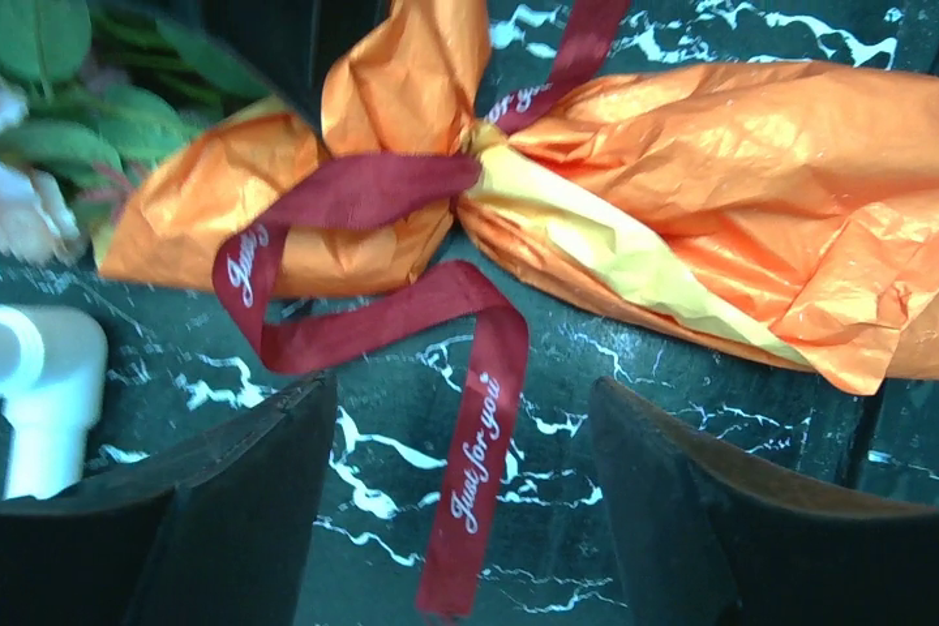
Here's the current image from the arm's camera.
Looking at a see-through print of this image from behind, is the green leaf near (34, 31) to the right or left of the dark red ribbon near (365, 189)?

right

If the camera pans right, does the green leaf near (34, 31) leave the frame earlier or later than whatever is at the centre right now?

earlier

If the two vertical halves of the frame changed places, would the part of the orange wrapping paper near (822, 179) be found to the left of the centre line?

yes

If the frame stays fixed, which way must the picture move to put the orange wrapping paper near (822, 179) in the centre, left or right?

left

